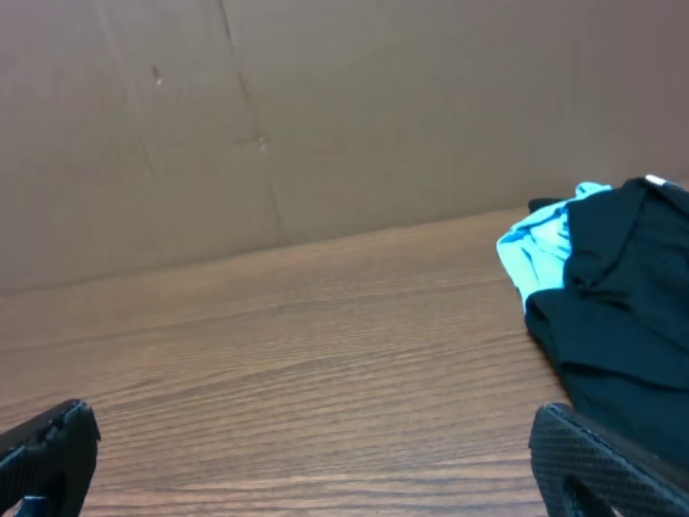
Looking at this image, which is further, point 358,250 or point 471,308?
point 358,250

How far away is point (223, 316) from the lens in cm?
50.7

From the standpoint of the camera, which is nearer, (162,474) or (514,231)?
(162,474)

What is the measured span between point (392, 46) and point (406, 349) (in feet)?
1.175

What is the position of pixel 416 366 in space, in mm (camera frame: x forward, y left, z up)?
(383, -58, -88)

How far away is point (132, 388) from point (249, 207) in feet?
0.964

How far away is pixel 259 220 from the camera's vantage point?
643 mm

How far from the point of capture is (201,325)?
0.499 metres

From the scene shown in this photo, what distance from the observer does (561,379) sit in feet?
1.122

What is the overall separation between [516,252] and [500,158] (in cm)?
16.3

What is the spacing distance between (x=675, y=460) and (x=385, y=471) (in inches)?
6.35

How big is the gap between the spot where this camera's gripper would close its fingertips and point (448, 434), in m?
0.250

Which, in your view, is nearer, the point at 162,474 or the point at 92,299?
the point at 162,474

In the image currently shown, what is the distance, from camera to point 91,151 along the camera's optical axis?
1.929 ft

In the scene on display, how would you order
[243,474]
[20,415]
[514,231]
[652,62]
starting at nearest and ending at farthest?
[243,474] < [20,415] < [514,231] < [652,62]

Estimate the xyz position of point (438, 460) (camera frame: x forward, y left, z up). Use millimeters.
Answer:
(301, -60, -129)

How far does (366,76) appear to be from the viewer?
0.564 m

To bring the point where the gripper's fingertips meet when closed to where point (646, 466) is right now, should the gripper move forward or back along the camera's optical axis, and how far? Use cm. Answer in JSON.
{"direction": "back", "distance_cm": 2.6}

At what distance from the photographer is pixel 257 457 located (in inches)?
12.81

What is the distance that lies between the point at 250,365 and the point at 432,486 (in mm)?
199

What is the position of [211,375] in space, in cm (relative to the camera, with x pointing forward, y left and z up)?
(41.8, 12.2, -10.7)

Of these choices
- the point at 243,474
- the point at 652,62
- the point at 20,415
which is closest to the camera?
the point at 243,474

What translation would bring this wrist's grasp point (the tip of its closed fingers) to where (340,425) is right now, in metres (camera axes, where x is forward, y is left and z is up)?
(0.246, -0.004, -0.088)

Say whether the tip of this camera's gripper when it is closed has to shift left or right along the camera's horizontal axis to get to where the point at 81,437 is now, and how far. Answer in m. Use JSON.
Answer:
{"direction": "left", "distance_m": 0.044}

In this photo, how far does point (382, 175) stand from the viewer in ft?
2.031

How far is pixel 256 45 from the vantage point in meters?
0.543

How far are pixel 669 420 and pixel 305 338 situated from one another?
0.922 ft
